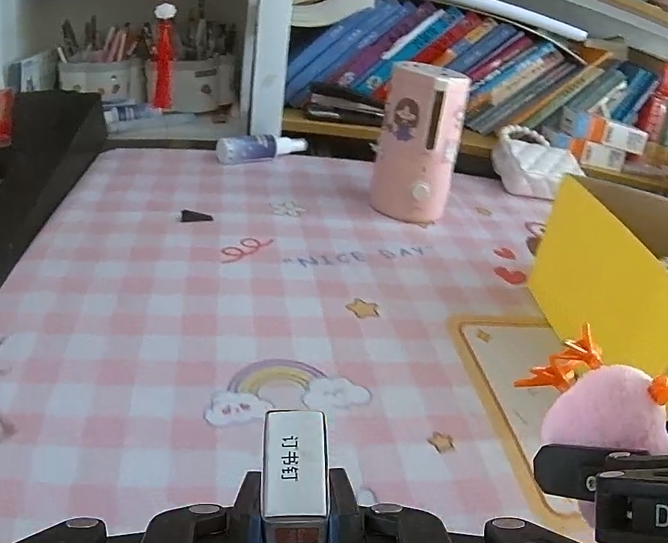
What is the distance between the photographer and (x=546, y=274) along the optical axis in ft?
1.565

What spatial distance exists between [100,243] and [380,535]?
0.449m

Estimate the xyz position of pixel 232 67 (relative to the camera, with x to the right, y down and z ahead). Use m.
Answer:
(-0.158, -0.331, 0.853)

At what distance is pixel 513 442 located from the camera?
13.02 inches

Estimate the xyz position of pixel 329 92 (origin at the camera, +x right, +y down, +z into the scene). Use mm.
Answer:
(-4, -256, 771)

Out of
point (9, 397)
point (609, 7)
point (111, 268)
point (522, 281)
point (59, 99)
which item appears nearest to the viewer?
point (9, 397)

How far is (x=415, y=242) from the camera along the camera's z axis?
0.560 metres

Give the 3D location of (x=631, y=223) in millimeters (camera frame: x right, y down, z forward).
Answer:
(283, -54, 482)

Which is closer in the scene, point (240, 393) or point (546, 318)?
point (240, 393)

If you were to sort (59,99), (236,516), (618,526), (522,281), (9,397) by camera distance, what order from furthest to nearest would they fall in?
(59,99) > (522,281) > (9,397) > (618,526) > (236,516)

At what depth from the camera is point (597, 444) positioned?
17.5cm

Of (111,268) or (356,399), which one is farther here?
(111,268)

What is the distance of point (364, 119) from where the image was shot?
776 mm

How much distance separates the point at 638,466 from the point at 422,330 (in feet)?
0.977

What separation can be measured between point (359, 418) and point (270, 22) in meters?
0.524

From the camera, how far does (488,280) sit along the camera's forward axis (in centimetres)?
51.4

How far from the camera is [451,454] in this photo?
31.6 centimetres

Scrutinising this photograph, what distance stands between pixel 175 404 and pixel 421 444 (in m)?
0.150

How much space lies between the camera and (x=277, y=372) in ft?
1.178

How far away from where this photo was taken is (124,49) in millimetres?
797

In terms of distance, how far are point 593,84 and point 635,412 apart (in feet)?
2.653

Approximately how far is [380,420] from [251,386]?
0.083m

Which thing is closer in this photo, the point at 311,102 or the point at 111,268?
the point at 111,268
